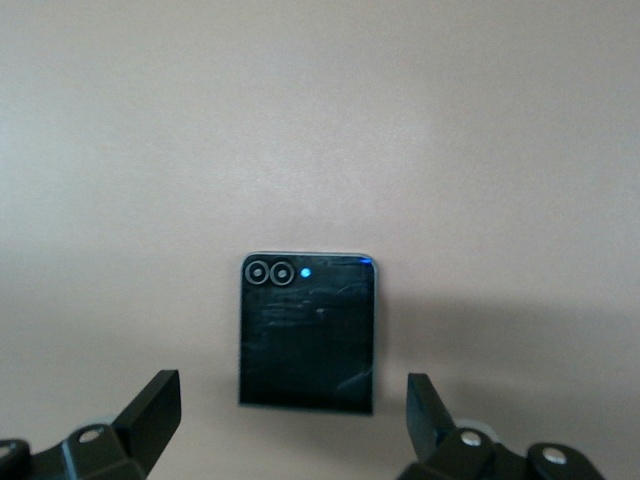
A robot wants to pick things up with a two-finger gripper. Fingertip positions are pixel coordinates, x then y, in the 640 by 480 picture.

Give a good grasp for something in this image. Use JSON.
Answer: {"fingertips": [[230, 324], [392, 332]]}

